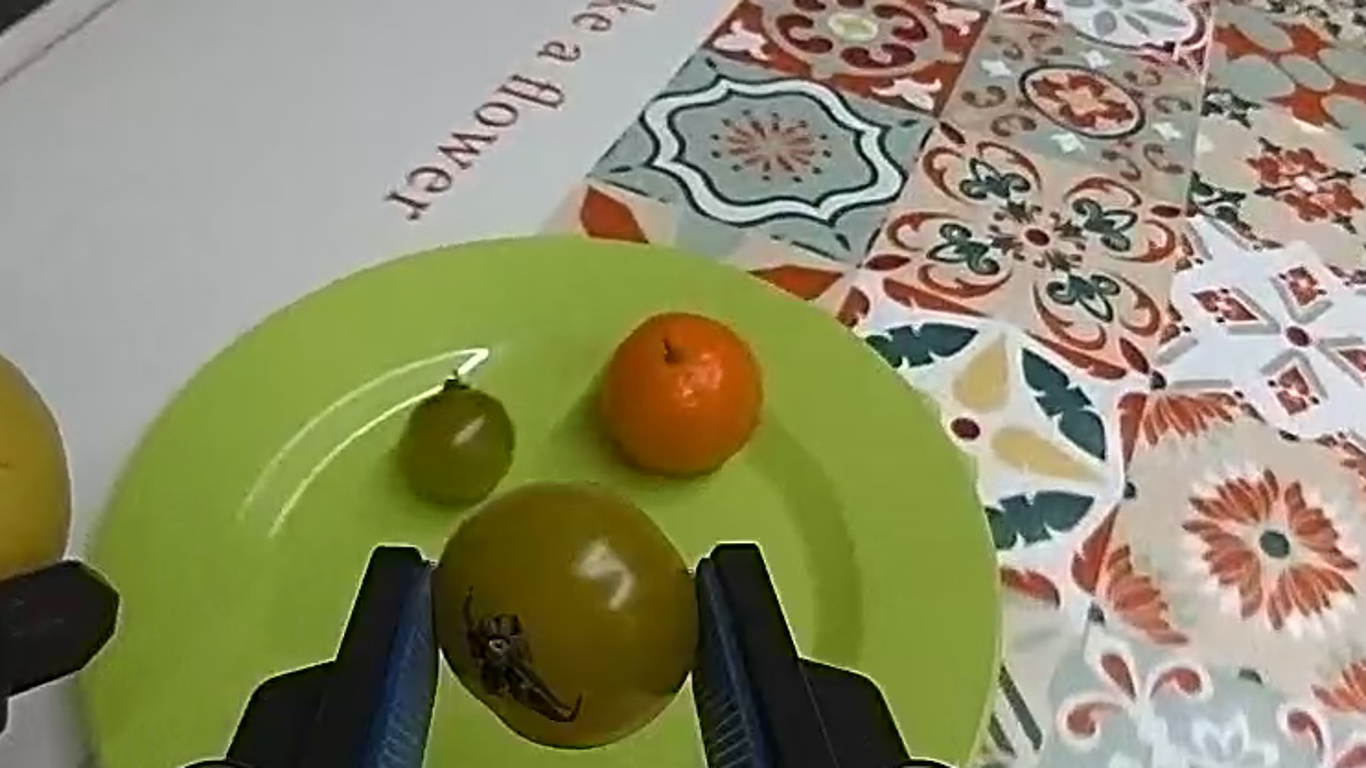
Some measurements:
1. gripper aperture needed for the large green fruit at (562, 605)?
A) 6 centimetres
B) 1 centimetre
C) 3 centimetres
C
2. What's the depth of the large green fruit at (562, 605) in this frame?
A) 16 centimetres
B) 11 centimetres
B
